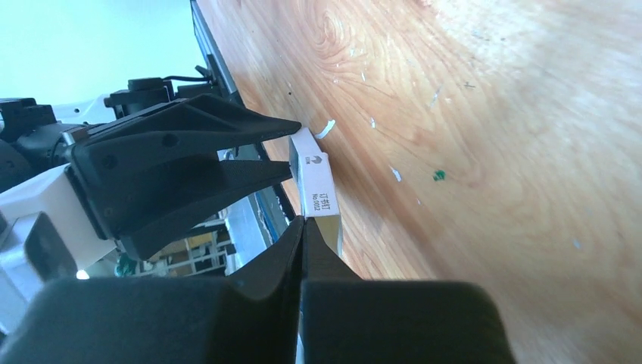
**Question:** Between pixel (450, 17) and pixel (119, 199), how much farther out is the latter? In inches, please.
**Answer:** 3.4 inches

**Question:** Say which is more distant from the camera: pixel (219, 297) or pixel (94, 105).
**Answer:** Pixel (94, 105)

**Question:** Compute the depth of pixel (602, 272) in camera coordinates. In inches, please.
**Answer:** 2.9 inches

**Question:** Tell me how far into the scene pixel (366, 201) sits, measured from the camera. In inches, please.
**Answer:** 6.6 inches

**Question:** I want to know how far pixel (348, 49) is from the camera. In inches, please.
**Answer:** 6.0 inches

